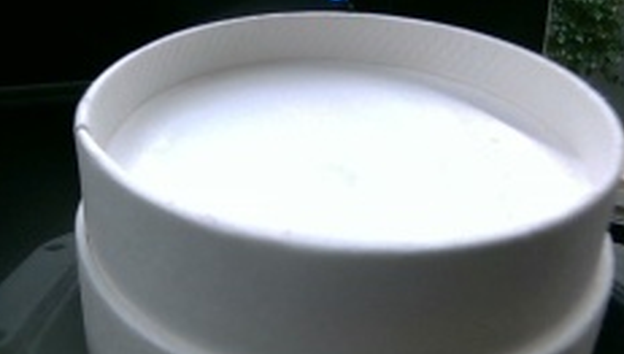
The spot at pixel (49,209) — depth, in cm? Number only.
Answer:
117.7
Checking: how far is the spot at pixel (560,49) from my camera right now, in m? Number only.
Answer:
4.206
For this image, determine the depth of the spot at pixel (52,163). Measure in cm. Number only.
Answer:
117.0
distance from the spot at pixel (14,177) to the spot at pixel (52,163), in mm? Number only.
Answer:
78
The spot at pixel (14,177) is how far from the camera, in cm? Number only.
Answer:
113.6
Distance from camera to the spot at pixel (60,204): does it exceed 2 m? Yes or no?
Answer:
No
